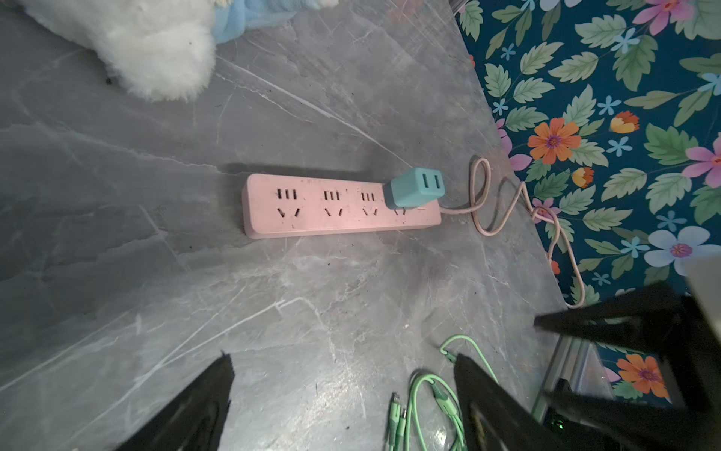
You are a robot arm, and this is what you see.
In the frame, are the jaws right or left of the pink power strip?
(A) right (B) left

(A) right

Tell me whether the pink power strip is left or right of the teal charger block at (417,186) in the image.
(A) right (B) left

(B) left

